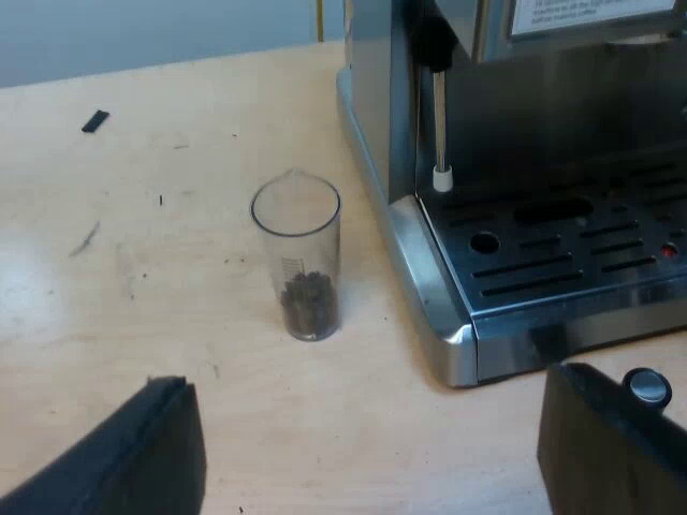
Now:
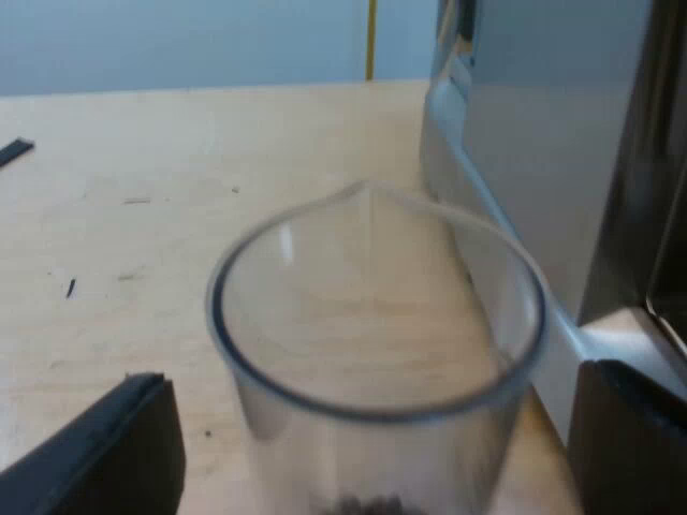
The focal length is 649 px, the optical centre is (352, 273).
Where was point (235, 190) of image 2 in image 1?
[235, 135]
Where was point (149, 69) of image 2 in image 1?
[139, 7]
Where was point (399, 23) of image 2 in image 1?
out of view
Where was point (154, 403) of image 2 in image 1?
on the gripper
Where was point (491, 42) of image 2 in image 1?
[356, 68]
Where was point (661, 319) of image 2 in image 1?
[420, 199]
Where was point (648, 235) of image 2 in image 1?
[408, 166]
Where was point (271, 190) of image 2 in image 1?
[254, 133]
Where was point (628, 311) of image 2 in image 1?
[407, 196]
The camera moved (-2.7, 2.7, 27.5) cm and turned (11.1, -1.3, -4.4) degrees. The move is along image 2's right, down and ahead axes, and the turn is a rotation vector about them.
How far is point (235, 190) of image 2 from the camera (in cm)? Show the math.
Match in image 1: (235, 135)
Lens distortion: small
Corrected for the turn = (235, 135) rotated by (-11.1, 1.3, 4.4) degrees = (259, 255)
Shift in y = 255 − 190 = 65 px
Pixels from centre = 255 − 273 = -18 px
Depth = (focal length × move down − pixels from centre × move ahead) ÷ shift = (649 × 2.7 − (-18) × 27.5) ÷ 65 = (1752.3 − (-495)) ÷ 65 = 2247.3 ÷ 65 = 34.6 cm
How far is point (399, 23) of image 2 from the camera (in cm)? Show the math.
Match in image 1: out of view, so can't triangulate
Estimated depth ≈ 83.0 cm
